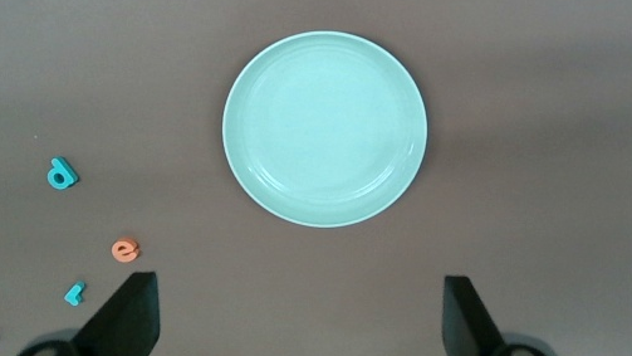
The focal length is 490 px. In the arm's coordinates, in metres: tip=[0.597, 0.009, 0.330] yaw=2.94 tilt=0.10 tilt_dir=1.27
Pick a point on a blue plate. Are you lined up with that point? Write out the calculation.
Blue plate: pixel (324, 120)
Spot straight below the gripper: (326, 97)
Gap right in the image ≈ -0.002 m
Gap up in the image ≈ -0.023 m
Image right, in the arm's axes = (cos(yaw), sin(yaw)) = (cos(2.94), sin(2.94)) = (-0.980, 0.200)
Image up, in the arm's axes = (-sin(yaw), cos(yaw)) = (-0.200, -0.980)
Move = gap right × image right + gap up × image up = -0.002 × (-0.980, 0.200) + (-0.023) × (-0.200, -0.980) = (0.007, 0.022) m
New position = tip + move = (0.597, 0.009) + (0.007, 0.022) = (0.604, 0.031) m
Length of the move = √(0.007² + 0.022²) = 0.023 m
Lined up (within 0.02 m)? 0.023 ≥ 0.02, so no
